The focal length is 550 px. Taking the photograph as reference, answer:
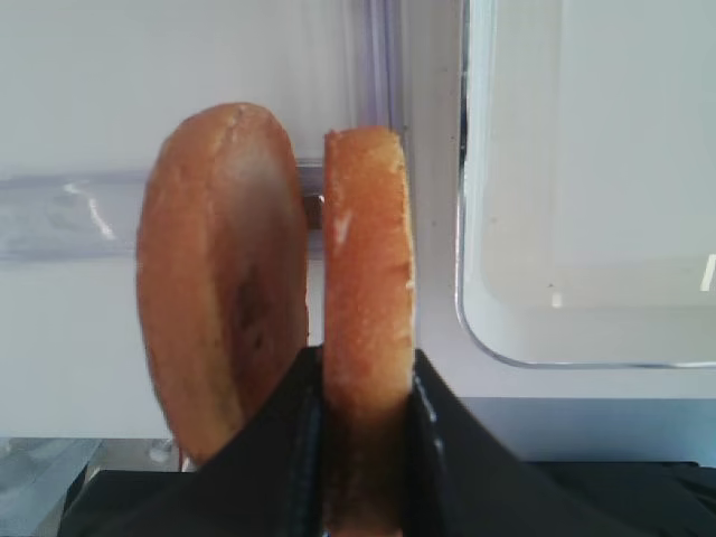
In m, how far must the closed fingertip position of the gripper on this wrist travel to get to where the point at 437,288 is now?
0.095

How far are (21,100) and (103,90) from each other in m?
0.031

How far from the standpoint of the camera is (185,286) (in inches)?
4.24

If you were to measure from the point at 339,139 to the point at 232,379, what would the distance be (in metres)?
0.055

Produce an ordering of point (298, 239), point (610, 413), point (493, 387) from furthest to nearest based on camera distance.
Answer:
point (610, 413) → point (493, 387) → point (298, 239)

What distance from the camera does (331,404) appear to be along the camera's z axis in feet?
0.298

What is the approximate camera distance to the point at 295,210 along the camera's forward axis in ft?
0.570

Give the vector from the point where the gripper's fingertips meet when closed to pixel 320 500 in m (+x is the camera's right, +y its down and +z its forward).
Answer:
(-0.008, 0.016, -0.026)

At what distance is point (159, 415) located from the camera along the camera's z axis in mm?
251

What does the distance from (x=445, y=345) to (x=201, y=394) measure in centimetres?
13.0

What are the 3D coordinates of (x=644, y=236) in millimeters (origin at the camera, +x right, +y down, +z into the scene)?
(101, -3, 195)

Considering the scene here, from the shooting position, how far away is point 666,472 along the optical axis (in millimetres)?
490

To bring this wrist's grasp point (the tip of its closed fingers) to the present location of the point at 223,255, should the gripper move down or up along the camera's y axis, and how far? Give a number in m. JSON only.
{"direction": "up", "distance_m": 0.026}

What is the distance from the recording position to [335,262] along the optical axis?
0.092 m

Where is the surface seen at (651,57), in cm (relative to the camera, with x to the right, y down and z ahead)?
(8.9, -5.7, 16.8)

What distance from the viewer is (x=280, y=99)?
0.602 feet

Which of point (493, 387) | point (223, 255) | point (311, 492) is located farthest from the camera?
point (493, 387)

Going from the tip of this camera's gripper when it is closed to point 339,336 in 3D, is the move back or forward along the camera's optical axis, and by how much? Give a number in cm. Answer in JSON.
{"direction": "back", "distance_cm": 3.2}

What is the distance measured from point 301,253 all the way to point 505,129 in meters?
0.079

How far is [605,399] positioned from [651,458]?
1.107ft

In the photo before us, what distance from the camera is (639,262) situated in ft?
0.655

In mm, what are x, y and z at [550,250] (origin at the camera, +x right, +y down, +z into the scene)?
(70, 2, 201)

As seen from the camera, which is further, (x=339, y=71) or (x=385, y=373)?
(x=339, y=71)

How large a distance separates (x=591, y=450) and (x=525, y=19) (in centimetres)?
44.9

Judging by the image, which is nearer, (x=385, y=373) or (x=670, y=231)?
(x=385, y=373)

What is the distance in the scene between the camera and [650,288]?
204 millimetres
